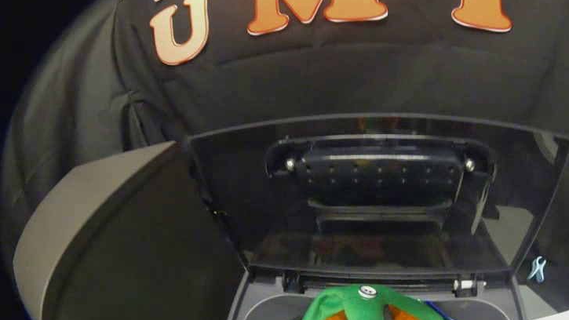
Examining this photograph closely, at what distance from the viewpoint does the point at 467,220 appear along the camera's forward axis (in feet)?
0.612

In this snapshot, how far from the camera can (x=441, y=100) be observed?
57.8cm

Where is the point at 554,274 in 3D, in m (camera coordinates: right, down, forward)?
(1.112, 0.514, 0.518)

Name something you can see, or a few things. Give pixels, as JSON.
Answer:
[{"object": "transparent lid", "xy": [379, 190]}, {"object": "green garment", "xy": [363, 318]}]

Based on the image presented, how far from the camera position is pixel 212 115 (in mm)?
914

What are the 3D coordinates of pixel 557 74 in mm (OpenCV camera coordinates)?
(680, -349, 367)

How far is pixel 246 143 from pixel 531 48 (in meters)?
0.743

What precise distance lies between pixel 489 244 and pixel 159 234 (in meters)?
0.359

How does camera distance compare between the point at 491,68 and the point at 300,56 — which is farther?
the point at 300,56

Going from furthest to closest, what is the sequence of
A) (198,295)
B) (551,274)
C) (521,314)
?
(551,274) → (198,295) → (521,314)

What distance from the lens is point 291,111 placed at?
0.778 metres

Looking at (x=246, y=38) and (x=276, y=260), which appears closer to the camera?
(x=276, y=260)

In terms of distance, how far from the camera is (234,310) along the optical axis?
0.274 meters

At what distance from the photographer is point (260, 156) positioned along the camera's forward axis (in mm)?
236

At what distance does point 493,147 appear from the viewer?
0.512ft

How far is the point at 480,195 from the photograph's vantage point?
0.174 meters

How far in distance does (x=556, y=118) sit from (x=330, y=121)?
29.40 inches

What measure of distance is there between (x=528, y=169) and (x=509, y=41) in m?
0.577
